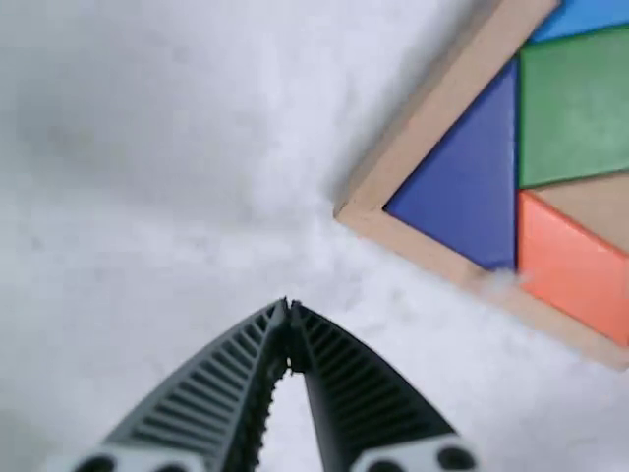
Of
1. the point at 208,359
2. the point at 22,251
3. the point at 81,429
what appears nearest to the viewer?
the point at 208,359

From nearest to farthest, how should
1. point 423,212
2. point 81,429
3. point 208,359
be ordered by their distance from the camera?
point 208,359
point 423,212
point 81,429

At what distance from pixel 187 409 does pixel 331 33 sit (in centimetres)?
8.8

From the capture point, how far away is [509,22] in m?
0.10

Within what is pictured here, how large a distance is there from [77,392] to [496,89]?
0.20 m

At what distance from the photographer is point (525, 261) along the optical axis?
0.14m

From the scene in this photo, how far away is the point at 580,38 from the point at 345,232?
0.08m

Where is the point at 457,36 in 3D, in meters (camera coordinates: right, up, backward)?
(0.033, 0.046, -0.103)

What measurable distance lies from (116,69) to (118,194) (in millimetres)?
38

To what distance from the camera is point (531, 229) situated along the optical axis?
13.1 centimetres

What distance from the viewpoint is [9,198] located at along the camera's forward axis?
13.7 cm

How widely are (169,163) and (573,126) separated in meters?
0.11

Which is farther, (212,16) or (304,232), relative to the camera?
(304,232)

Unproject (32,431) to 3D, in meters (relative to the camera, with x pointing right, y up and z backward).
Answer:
(-0.134, -0.093, -0.211)

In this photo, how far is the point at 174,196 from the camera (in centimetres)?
13.3

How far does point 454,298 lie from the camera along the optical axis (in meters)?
0.15

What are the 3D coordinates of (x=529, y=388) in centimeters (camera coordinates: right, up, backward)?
(8.4, -5.9, -17.4)

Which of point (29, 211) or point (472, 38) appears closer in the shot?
point (472, 38)

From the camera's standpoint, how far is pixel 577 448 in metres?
0.20

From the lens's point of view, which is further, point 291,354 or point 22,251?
point 22,251

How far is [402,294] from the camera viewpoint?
0.15 metres

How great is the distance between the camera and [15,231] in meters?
0.14

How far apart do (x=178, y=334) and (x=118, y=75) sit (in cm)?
9.6
